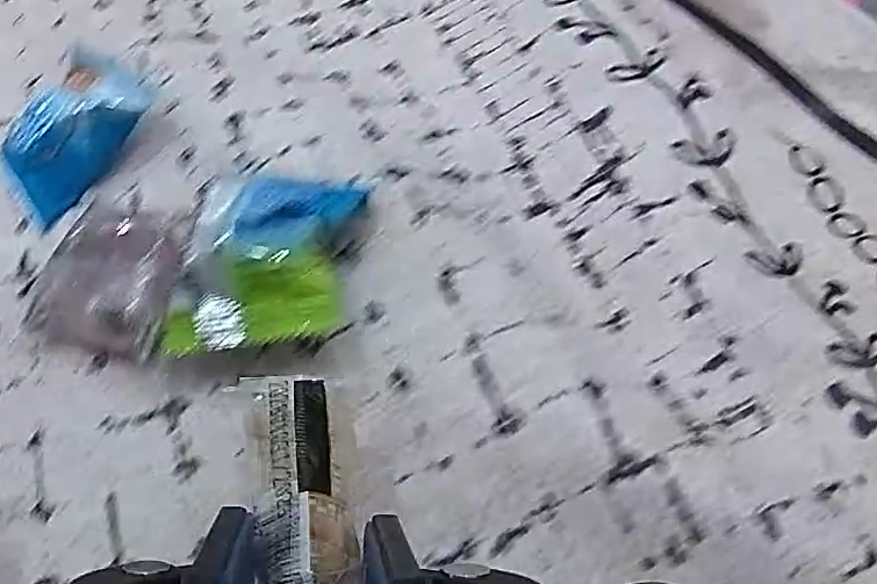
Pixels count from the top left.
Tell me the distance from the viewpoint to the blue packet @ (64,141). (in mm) Maybe 278 mm.
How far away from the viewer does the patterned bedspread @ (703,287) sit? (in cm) 20.3 cm, roughly.
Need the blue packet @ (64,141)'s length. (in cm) Best guess, 5.5 cm.
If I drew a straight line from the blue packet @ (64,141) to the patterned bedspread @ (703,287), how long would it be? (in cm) Approximately 20.2 cm.
